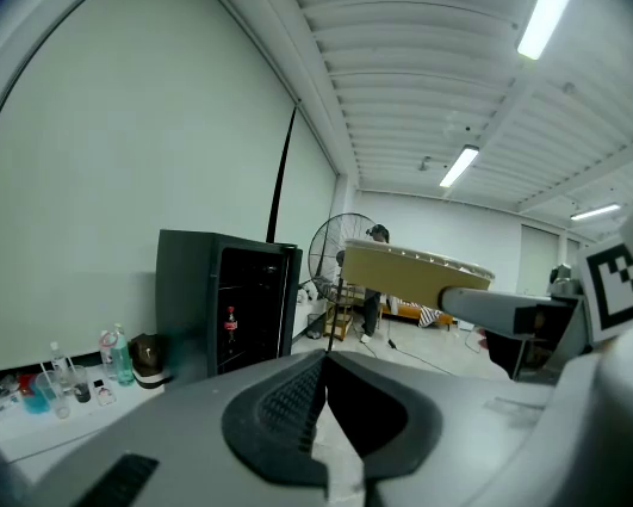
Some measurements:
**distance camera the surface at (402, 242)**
369.0 centimeters.

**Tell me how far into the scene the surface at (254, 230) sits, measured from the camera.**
About 141.7 centimeters.

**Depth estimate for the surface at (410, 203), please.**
Somewhere near 372.9 centimeters.

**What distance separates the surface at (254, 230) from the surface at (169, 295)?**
Roughly 96.7 centimeters.

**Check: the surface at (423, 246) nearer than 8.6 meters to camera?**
yep

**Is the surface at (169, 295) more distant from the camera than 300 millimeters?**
yep

